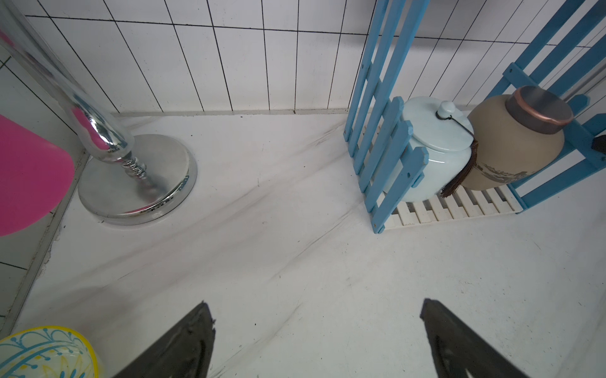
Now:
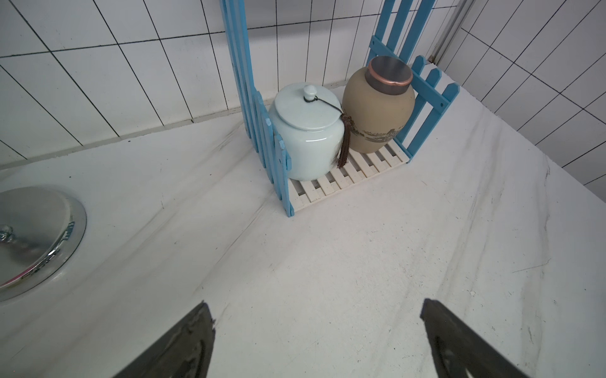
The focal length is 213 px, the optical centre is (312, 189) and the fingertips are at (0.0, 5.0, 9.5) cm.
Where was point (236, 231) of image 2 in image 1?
[319, 231]
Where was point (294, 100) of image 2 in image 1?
[425, 114]
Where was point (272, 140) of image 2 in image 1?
[402, 151]
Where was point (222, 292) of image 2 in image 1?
[296, 288]
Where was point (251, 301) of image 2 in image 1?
[323, 310]
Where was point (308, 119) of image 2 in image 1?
[438, 137]
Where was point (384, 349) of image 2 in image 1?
out of view
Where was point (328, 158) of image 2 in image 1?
[442, 184]
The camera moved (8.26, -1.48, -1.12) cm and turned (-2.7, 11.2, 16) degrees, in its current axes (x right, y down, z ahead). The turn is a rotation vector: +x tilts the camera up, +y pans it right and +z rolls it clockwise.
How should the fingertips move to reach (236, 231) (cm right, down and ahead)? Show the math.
In image 1: (319, 231)
Lens distortion: small
Corrected for the turn = (319, 231) rotated by (2.7, -11.2, -16) degrees = (288, 223)
Parallax in x = 288 − 236 = 52 px
Pixels from centre = 288 − 312 = -24 px
Depth = (focal length × move right − pixels from centre × move ahead) ÷ parallax = (213 × 8.26 − (-24) × (-1.12)) ÷ 52 = (1759.38 − 26.88) ÷ 52 = 1732.5 ÷ 52 = 33.3 cm
Right of the camera ≈ -12.0 cm
Down from the camera ≈ 6.3 cm
From the fingertips = (right, down, depth) − fingertips = (-12.0, 6.3, 33.3) − (0.0, 5.0, 9.5) = (-12.0, 1.3, 23.8) cm
Between the fingers? no
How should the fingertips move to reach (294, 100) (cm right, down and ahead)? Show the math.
In image 1: (425, 114)
Lens distortion: small
Corrected for the turn = (425, 114) rotated by (2.7, -11.2, -16) degrees = (354, 87)
Parallax in x = 354 − 294 = 60 px
Pixels from centre = 354 − 312 = 42 px
Depth = (focal length × move right − pixels from centre × move ahead) ÷ parallax = (213 × 8.26 − 42 × (-1.12)) ÷ 60 = (1759.38 − (-47.04)) ÷ 60 = 1806.42 ÷ 60 = 30.1 cm
Right of the camera ≈ -2.5 cm
Down from the camera ≈ -11.9 cm
From the fingertips = (right, down, depth) − fingertips = (-2.5, -11.9, 30.1) − (0.0, 5.0, 9.5) = (-2.5, -16.9, 20.6) cm
Between the fingers? no
